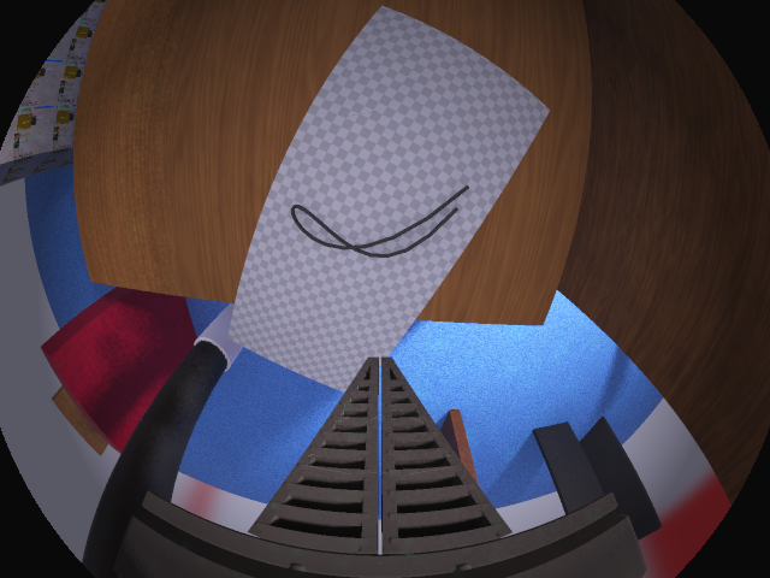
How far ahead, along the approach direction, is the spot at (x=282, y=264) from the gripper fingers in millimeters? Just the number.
260
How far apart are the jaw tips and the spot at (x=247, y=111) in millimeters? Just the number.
370
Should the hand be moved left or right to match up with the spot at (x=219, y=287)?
left
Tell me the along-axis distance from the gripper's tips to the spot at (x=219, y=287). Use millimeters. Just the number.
262
